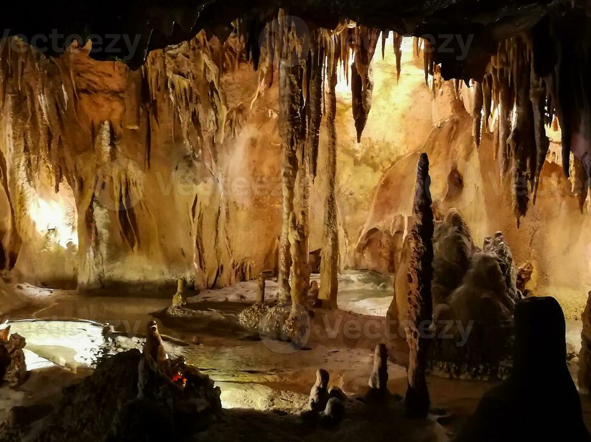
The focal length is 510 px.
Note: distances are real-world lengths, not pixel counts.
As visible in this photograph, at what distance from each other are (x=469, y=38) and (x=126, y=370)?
5.18m

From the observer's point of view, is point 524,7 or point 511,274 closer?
point 524,7

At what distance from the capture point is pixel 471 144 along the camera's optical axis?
13.4m

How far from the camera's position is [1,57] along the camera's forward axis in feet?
28.8

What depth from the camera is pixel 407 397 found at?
5535mm

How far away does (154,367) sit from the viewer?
5123 millimetres

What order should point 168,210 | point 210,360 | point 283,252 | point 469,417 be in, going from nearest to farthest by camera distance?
point 469,417
point 210,360
point 283,252
point 168,210

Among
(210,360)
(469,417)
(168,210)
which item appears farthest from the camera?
(168,210)

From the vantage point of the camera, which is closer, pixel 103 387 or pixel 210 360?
pixel 103 387

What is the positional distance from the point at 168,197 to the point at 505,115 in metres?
8.23

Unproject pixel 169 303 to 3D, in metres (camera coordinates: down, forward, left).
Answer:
(1.81, 11.16, 2.77)

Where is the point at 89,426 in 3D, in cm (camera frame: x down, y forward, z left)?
(192, 477, 192)

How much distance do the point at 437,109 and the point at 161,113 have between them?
732cm

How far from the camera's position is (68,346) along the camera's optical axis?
7708 millimetres

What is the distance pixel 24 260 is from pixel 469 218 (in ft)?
37.6

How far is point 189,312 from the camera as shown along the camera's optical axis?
10.2 meters

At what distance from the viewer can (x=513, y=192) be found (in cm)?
731

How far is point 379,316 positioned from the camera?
33.6 ft

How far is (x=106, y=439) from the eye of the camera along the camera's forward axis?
4.21 meters

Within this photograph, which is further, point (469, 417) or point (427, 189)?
point (427, 189)

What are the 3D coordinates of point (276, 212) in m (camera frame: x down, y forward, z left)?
(-0.24, 14.68, 0.55)

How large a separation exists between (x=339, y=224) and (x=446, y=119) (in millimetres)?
4617

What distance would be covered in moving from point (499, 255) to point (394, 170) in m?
8.07
